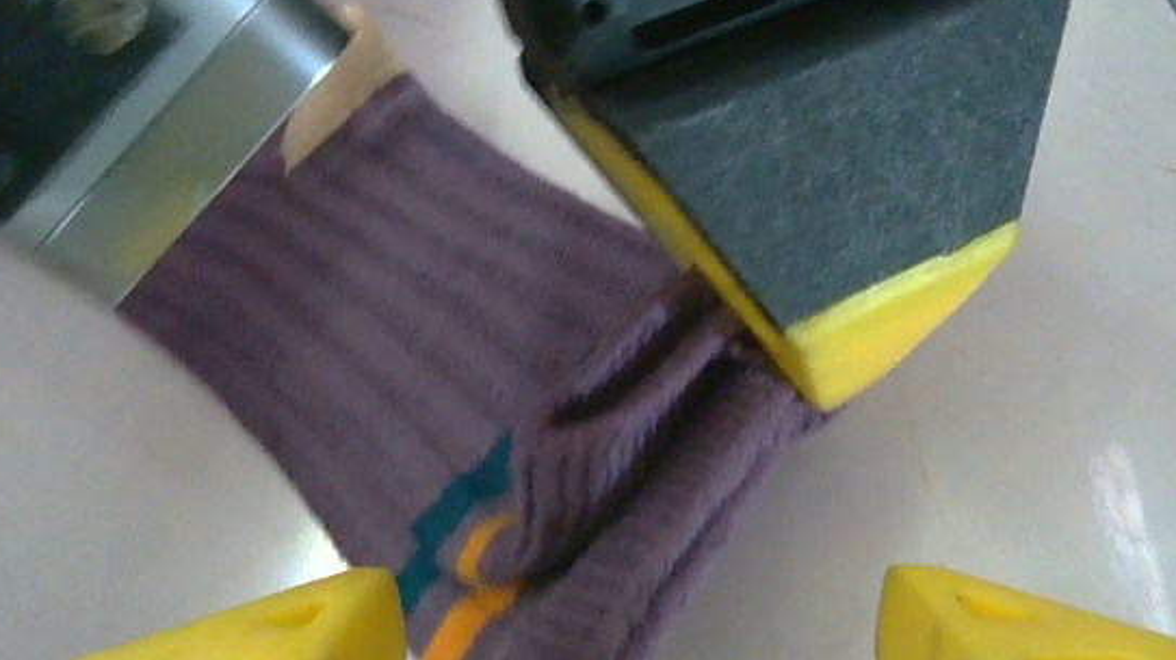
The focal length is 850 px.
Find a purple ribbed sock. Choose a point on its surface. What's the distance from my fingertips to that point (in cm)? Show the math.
Where the fingertips would meet: pixel (639, 614), depth ≈ 9.4 cm
Purple ribbed sock: pixel (510, 373), depth ≈ 18.6 cm
Ahead = object depth − fingertip depth = 18.6 − 9.4 = 9.2 cm
Right of the fingertips ≈ -2.7 cm
Down from the fingertips ≈ -1.8 cm
Distance = √(ahead² + right² + down²) = √(9.2² + (-2.7)² + (-1.8)²) = 9.8 cm
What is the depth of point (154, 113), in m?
0.079
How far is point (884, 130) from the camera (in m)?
0.097
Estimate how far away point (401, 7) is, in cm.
28.8
